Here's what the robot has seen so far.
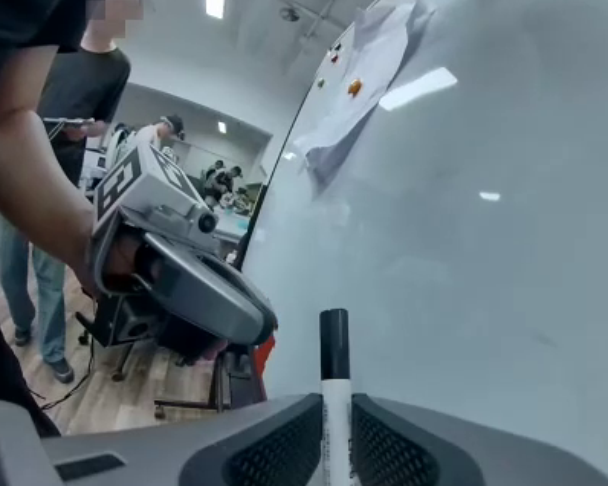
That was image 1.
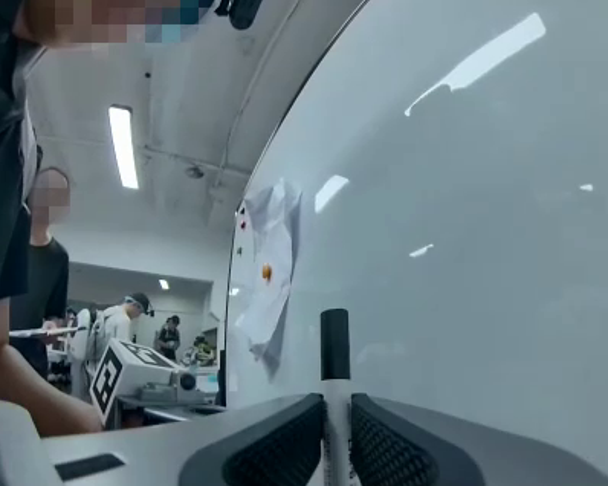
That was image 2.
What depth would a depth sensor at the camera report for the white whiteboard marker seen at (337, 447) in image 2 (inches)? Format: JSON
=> {"answer_in": 3.3}
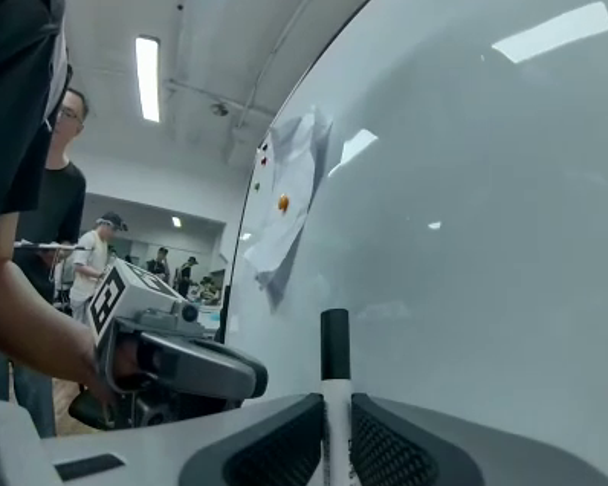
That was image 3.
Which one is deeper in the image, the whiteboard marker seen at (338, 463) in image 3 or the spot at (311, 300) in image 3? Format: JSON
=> {"answer": "spot at (311, 300) in image 3"}
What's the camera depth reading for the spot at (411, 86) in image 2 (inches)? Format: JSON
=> {"answer_in": 7.0}
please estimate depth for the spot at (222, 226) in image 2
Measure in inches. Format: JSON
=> {"answer_in": 129.7}
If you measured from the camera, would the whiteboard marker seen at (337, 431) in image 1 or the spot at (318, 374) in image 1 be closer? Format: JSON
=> {"answer": "whiteboard marker seen at (337, 431) in image 1"}
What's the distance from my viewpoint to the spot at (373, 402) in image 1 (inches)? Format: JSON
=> {"answer_in": 3.2}
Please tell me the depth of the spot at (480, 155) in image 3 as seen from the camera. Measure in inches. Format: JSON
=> {"answer_in": 4.2}
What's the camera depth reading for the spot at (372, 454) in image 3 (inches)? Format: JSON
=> {"answer_in": 2.7}
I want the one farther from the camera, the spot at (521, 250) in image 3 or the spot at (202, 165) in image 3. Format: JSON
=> {"answer": "spot at (202, 165) in image 3"}
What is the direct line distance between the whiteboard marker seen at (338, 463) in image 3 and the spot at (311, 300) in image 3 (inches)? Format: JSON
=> {"answer_in": 6.6}
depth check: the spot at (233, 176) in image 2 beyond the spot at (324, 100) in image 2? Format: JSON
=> {"answer": true}
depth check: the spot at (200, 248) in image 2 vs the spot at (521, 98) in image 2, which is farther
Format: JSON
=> {"answer": "spot at (200, 248) in image 2"}
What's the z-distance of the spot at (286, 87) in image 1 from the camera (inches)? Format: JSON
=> {"answer_in": 110.9}
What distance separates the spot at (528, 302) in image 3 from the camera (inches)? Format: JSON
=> {"answer_in": 2.7}
